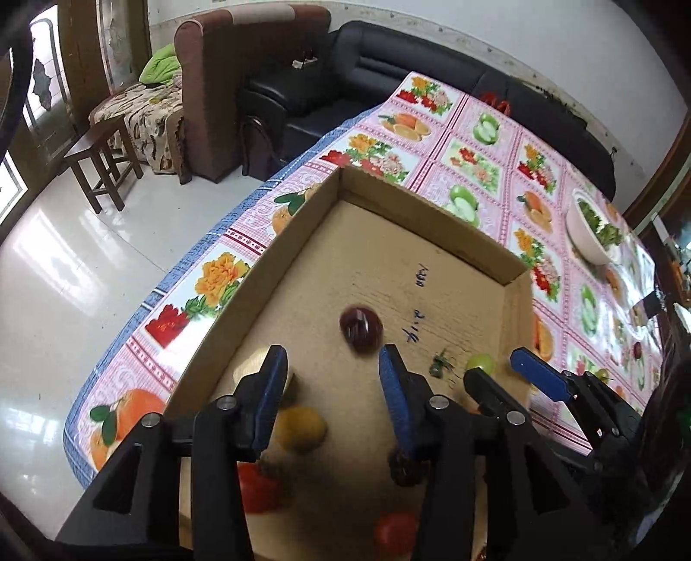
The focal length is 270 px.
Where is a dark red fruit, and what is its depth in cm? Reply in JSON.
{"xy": [361, 329], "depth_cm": 15.9}
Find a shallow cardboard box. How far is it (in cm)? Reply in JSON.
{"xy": [432, 216], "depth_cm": 21.7}
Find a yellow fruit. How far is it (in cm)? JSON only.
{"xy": [300, 427], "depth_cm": 12.6}
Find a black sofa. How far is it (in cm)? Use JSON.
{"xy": [389, 61], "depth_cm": 100.1}
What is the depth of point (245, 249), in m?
0.205
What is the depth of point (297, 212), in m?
0.182
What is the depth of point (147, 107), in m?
1.052
